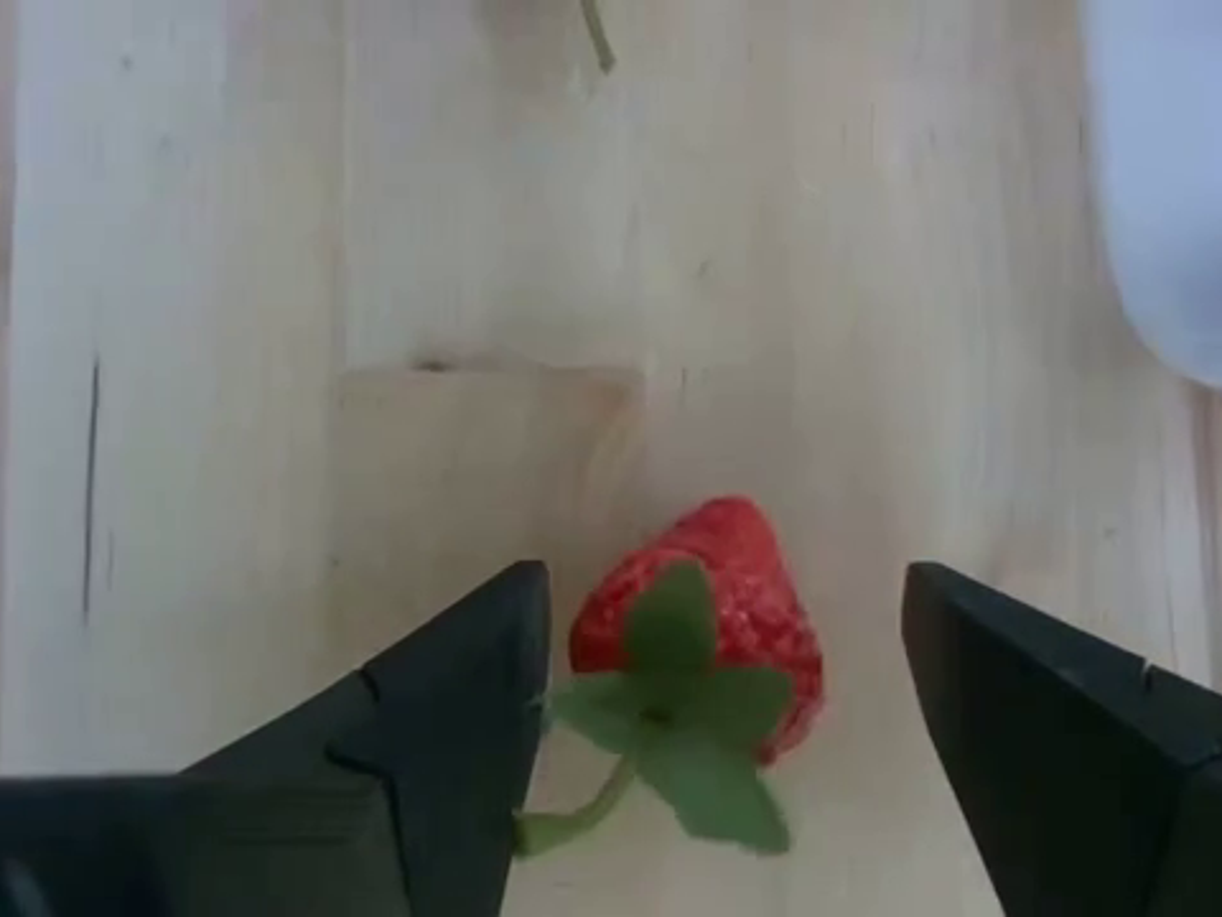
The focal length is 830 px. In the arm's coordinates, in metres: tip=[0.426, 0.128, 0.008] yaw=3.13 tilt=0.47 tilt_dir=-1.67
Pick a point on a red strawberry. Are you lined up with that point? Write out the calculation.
Red strawberry: at (703, 635)
Going straight down, the gripper lands at: (752, 600)
Error right in the image ≈ -0.007 m
Error up in the image ≈ -0.003 m
Image right, in the arm's axes = (cos(yaw), sin(yaw)) = (cos(3.13), sin(3.13)) = (-1.000, 0.012)
Image up, in the arm's axes = (-sin(yaw), cos(yaw)) = (-0.012, -1.000)
Move = error right × image right + error up × image up = -0.007 × (-1.000, 0.012) + (-0.003) × (-0.012, -1.000) = (0.007, 0.003) m
Goal = tip + move = (0.426, 0.128) + (0.007, 0.003) = (0.433, 0.131) m
Distance to move = √(0.007² + 0.003²) = 0.008 m
Lined up (within 0.02 m)? 0.008 < 0.02, so yes
